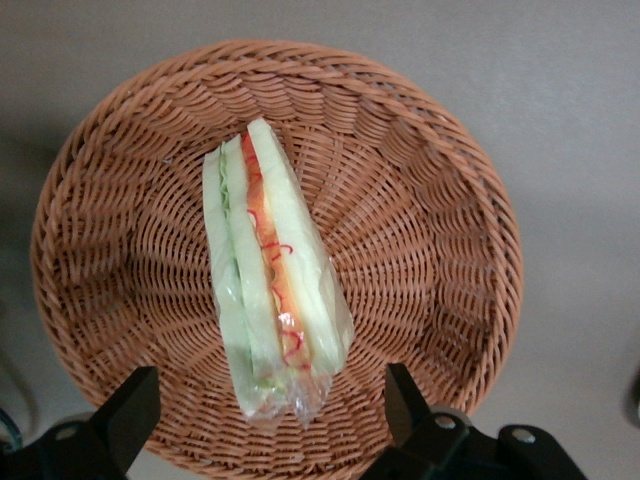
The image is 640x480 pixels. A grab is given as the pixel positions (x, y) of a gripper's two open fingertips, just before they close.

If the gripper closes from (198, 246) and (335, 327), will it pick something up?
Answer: No

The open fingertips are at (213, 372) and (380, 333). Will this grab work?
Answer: Yes

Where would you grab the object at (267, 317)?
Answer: [[197, 308], [344, 265]]

